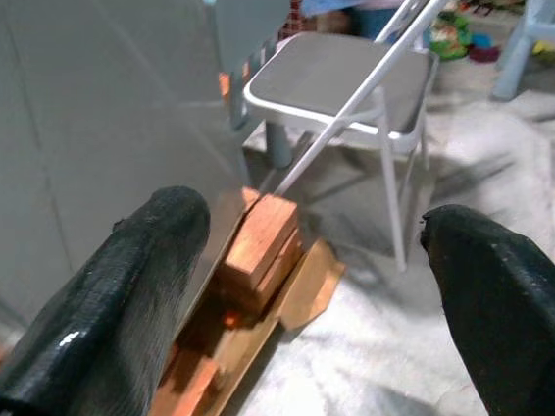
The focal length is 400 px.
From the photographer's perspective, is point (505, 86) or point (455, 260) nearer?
point (455, 260)

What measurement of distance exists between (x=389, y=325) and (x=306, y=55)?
61.3 cm

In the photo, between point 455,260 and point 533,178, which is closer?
point 455,260

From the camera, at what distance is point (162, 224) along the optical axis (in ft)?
0.26

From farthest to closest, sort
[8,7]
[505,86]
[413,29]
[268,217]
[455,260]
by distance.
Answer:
1. [505,86]
2. [268,217]
3. [413,29]
4. [8,7]
5. [455,260]

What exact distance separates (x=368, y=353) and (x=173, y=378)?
14.87 inches

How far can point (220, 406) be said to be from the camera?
0.71m

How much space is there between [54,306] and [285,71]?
33.31 inches

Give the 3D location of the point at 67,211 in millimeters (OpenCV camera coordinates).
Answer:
(-215, 3, 407)

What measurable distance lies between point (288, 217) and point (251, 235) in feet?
0.29

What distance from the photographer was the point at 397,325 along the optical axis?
0.83m

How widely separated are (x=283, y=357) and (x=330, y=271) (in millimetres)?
219

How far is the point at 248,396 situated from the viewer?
2.530 ft

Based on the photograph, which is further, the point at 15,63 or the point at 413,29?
the point at 413,29

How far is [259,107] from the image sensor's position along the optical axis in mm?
775

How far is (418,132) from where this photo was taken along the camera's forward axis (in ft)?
2.38

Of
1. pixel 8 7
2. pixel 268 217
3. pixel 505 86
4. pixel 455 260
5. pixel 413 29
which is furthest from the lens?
pixel 505 86

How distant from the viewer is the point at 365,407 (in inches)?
29.30

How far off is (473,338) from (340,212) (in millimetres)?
965

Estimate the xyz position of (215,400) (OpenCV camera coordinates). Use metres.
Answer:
(-0.113, 0.352, 0.739)

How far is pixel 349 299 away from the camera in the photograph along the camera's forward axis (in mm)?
878

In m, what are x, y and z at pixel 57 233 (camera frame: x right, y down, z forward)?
(-0.222, 0.025, 0.402)

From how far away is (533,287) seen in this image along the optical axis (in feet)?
0.21
